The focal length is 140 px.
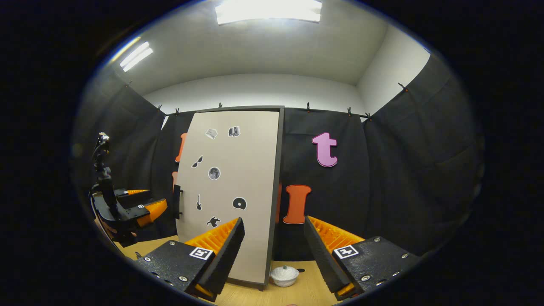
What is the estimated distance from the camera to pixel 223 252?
0.069 meters

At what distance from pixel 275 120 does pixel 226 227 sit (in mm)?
405

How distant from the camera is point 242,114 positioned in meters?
0.462

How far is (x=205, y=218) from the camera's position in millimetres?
359

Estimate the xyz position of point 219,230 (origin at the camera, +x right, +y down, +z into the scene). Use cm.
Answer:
(-4.9, 7.6, 10.0)

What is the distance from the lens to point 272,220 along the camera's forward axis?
0.356 metres

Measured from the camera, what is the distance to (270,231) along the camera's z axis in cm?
34.8

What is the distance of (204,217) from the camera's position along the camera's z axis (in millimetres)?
359

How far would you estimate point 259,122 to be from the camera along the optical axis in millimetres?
451

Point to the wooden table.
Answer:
[297, 293]

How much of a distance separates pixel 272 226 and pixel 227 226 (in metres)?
0.289

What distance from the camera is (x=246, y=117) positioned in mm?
459

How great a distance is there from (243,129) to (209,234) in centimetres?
40.2

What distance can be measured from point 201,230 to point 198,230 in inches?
0.51

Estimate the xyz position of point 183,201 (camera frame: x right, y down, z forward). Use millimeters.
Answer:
(-309, 176, 374)
